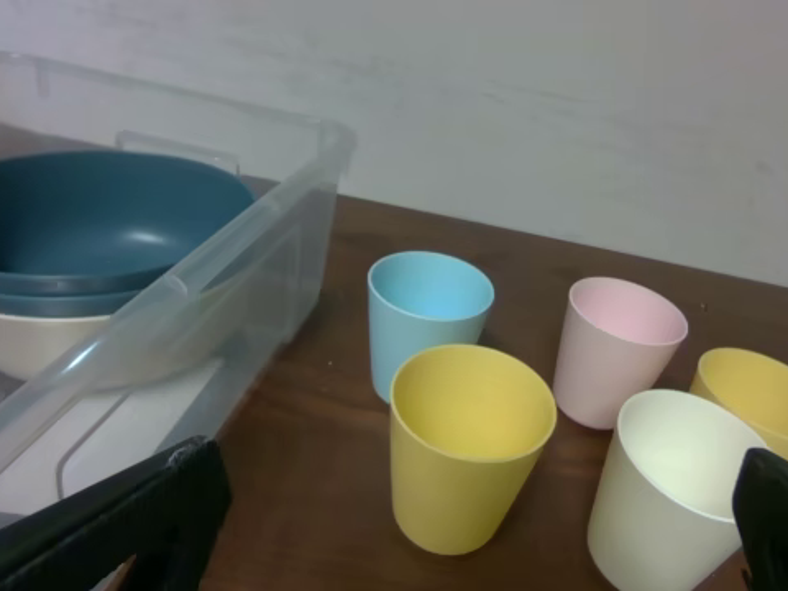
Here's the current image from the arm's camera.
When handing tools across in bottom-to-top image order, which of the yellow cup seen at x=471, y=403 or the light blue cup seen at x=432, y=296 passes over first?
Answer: the yellow cup
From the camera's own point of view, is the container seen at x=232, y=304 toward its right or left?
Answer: left
